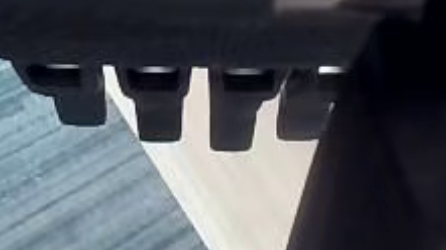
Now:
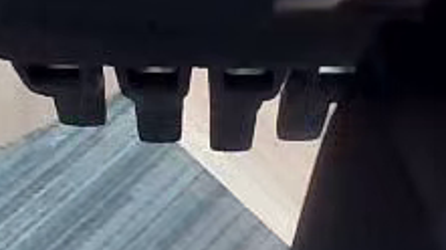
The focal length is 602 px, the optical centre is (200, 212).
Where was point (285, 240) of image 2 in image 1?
[178, 194]
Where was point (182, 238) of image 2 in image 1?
[69, 164]
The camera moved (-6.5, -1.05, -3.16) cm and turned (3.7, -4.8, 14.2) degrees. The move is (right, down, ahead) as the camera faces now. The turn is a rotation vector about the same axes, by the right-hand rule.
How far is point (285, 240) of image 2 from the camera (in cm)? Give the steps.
Same point in image 1: (178, 194)
Lens distortion: small
With the camera's turn undone = (178, 194) rotated by (-3.7, 4.8, -14.2) degrees = (229, 232)
Disparity in x = 229 - 285 = -56 px
Pixels from centre = 229 - 200 = 29 px
Depth = (focal length * move right - pixels from centre * move ahead) / disparity = (602 * (-6.5) - 29 * (-3.16)) / (-56) = (-3913 - (-91.64)) / (-56) = -3821.36 / (-56) = 68.2 cm
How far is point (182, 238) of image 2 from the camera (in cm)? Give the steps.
Same point in image 1: (69, 164)
Lens distortion: small
With the camera's turn undone = (69, 164) rotated by (-3.7, 4.8, -14.2) degrees = (118, 230)
Disparity in x = 118 - 182 = -64 px
Pixels from centre = 118 - 200 = -82 px
Depth = (focal length * move right - pixels from centre * move ahead) / disparity = (602 * (-6.5) - (-82) * (-3.16)) / (-64) = (-3913 - 259.12) / (-64) = -4172.12 / (-64) = 65.2 cm
